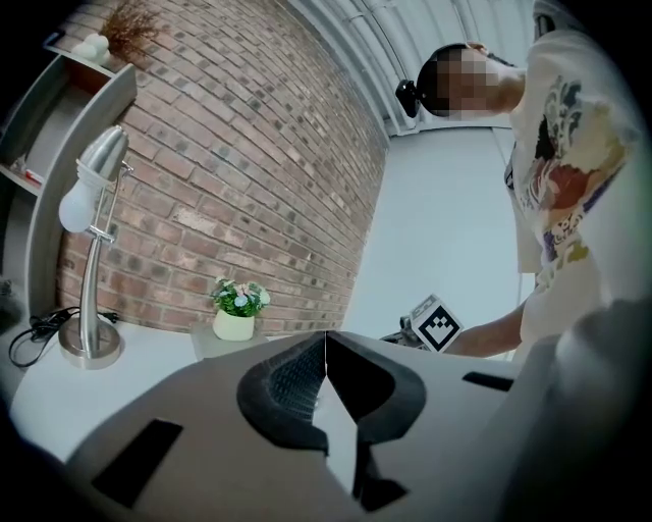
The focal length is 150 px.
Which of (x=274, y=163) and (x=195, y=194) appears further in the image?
(x=274, y=163)

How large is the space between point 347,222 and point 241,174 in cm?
66.3

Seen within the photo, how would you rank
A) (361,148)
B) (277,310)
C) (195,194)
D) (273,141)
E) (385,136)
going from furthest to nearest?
(385,136)
(361,148)
(277,310)
(273,141)
(195,194)

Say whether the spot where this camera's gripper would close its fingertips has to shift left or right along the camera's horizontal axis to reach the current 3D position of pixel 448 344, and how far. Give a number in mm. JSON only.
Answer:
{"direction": "right", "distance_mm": 177}

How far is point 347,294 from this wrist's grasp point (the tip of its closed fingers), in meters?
1.000

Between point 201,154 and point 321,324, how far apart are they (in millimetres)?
973

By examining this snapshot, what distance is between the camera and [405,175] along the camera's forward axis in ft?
3.876

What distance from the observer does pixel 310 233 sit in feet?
2.364

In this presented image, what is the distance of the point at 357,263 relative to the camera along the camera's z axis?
111.0 cm

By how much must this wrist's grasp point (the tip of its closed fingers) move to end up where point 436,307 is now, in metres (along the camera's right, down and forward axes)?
(0.162, 0.020, 0.089)

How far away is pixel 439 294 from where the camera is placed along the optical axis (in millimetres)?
823

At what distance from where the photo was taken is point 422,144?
1176 millimetres

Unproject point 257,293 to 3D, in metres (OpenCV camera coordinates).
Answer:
(-0.205, 0.103, 0.439)

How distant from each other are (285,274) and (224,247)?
277 mm

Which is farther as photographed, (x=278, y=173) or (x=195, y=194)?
(x=278, y=173)

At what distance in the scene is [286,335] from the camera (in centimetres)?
69.6

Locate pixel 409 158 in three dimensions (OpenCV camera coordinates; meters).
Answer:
(0.804, -0.963, 1.210)

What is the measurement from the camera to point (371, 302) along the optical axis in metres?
1.038

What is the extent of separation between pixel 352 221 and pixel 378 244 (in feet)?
0.982

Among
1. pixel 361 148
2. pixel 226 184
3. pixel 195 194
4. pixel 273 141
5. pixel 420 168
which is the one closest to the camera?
pixel 195 194

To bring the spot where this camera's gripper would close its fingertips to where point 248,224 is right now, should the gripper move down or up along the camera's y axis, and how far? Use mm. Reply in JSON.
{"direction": "up", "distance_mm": 172}

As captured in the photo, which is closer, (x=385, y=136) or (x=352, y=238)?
(x=352, y=238)

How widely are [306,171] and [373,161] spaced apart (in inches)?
31.07

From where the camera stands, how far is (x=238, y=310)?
40.4cm

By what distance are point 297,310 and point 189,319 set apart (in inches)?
18.33

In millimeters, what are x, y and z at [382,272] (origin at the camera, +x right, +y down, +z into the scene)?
(414, 98, 1061)

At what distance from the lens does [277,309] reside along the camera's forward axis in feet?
2.095
